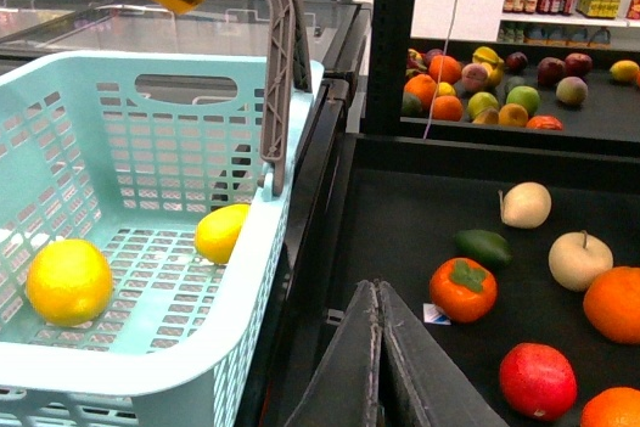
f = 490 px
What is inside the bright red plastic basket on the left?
The basket on the left is light teal rather than red, and it holds yellow fruits.

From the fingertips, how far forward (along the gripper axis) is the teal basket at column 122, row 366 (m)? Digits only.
0.035

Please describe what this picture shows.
The picture shows a gripper in front of a black display surface holding assorted fruits, with a light teal plastic basket containing yellow fruits on the left and more fruits and stocked shelves in the background.

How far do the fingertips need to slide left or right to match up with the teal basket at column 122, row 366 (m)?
left by 0.079

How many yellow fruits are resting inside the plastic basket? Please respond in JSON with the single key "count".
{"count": 2}

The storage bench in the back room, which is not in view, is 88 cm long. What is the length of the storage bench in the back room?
It is 88 cm.

